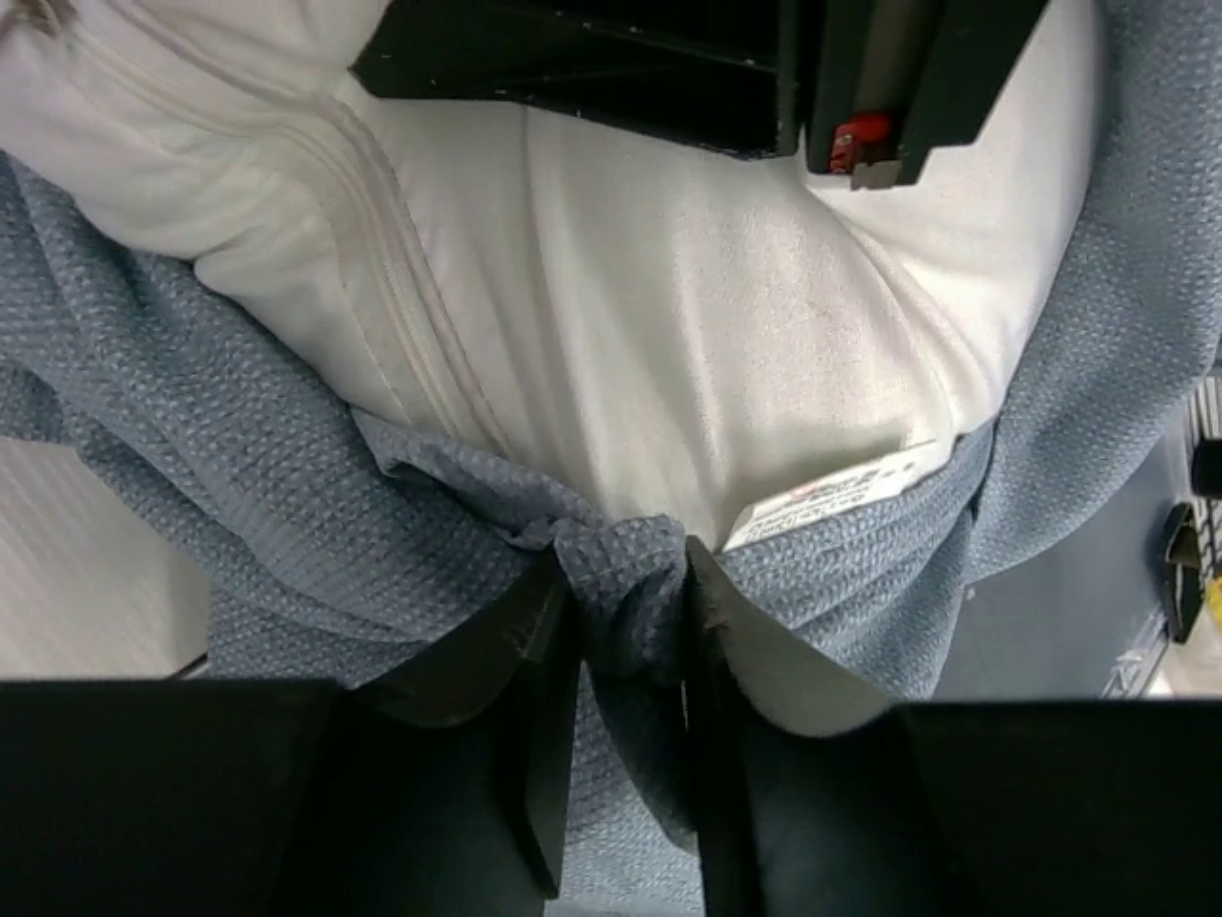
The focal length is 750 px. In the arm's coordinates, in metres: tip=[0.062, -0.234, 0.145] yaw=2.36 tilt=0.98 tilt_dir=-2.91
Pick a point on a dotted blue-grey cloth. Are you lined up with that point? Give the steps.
Dotted blue-grey cloth: at (350, 535)
Spot straight below the gripper: (390, 491)
Offset right in the picture ~ -0.047 m
Offset up in the picture ~ 0.006 m, after correcting for the viewing angle (in raw pixels, the point is below the landing spot)
Picture right, in the arm's axes = (cos(yaw), sin(yaw)) = (cos(2.36), sin(2.36)) = (-0.710, 0.704)
Picture up, in the arm's axes = (-sin(yaw), cos(yaw)) = (-0.704, -0.710)
Move = offset right * picture right + offset up * picture up = -0.047 * (-0.710, 0.704) + 0.006 * (-0.704, -0.710) = (0.029, -0.037) m
Goal = tip + move = (0.062, -0.234) + (0.029, -0.037) = (0.091, -0.271) m
Distance to move = sqrt(0.029**2 + (-0.037)**2) = 0.047 m
Lined up (within 0.02 m)? 0.047 >= 0.02, so no
